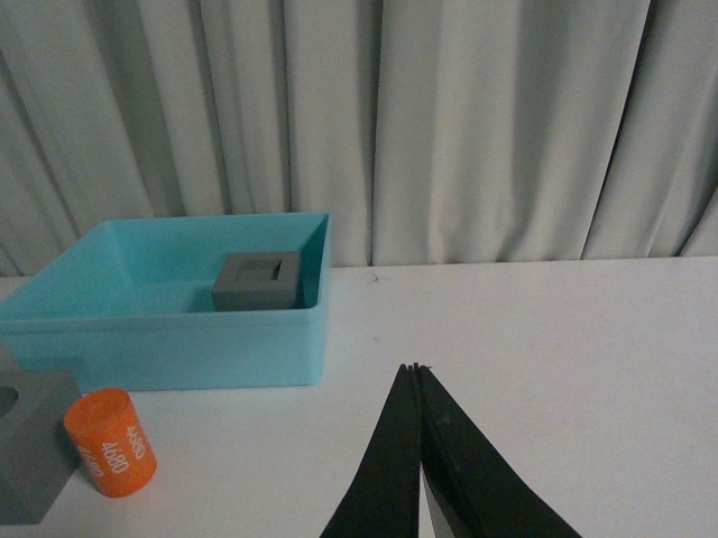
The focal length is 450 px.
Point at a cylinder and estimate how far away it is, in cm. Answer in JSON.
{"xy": [110, 441], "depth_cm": 33.3}
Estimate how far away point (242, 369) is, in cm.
45.3
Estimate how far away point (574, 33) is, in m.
0.50
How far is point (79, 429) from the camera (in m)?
0.33
